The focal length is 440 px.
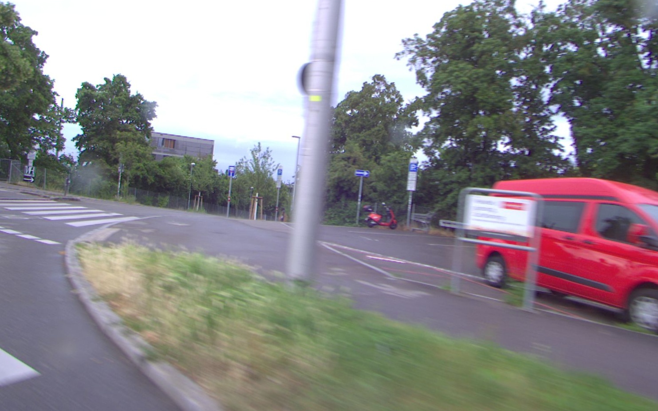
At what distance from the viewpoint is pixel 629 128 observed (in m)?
17.1

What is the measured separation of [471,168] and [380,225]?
6023 mm

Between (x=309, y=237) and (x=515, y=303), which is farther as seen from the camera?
(x=515, y=303)

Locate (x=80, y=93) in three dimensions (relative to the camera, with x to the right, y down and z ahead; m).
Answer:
(-24.46, -10.63, 42.51)

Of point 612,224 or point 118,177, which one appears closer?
point 612,224

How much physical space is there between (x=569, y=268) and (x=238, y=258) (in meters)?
5.86

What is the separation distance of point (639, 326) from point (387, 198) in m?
19.6

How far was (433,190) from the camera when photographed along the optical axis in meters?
23.1

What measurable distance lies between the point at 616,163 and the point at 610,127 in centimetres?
154

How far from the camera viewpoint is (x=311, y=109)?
5093 mm

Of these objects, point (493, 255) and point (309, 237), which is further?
point (493, 255)

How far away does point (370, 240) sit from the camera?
1628cm

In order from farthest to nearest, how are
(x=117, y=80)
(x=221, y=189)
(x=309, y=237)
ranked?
1. (x=221, y=189)
2. (x=117, y=80)
3. (x=309, y=237)

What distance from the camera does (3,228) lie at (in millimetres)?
8976

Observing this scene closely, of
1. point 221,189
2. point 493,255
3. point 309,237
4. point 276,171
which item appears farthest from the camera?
point 221,189

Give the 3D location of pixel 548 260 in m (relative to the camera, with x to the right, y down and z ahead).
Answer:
(4.03, 0.97, 8.13)

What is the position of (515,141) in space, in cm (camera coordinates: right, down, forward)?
(854, -285, 2017)

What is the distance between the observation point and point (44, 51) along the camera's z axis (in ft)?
109

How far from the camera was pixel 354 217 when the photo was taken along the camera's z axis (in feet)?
81.5

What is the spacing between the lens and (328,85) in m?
5.04

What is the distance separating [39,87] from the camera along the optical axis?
33.3 m

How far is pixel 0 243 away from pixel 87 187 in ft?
121

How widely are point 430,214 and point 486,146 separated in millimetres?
4378
